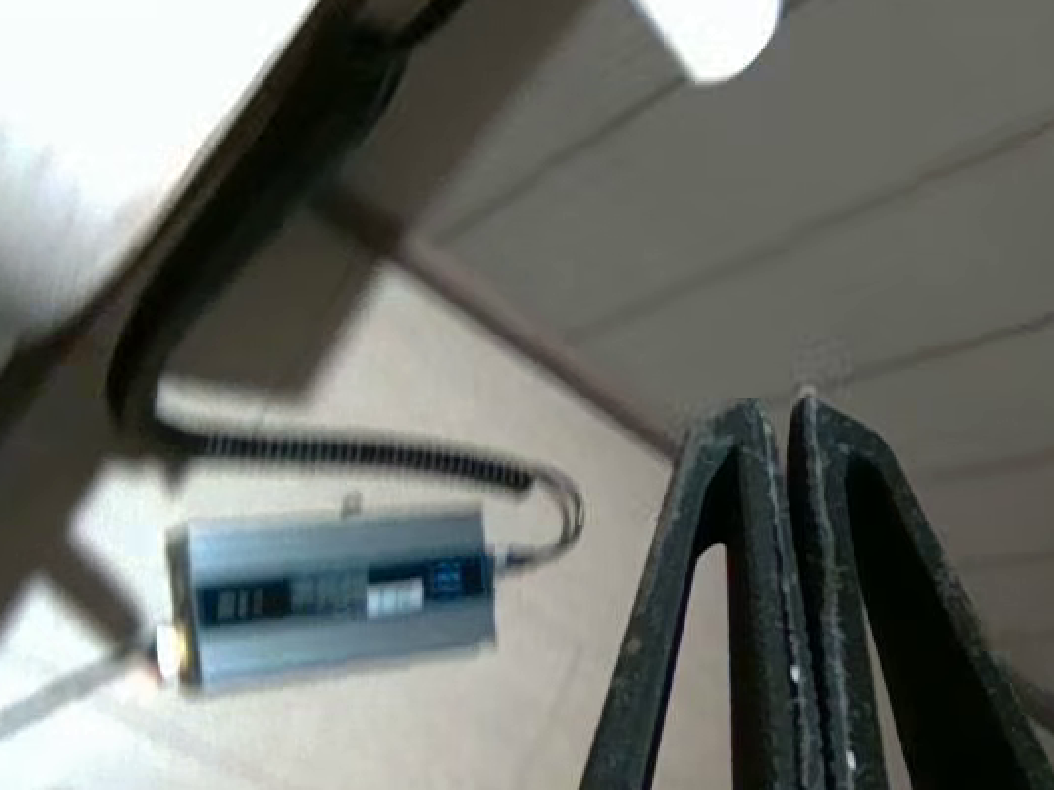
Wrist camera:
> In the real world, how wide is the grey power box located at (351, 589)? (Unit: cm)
11.1cm
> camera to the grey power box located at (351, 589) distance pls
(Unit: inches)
I'd say 39.4in.
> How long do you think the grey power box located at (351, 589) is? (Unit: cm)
I'd put the grey power box located at (351, 589) at 24.7cm.
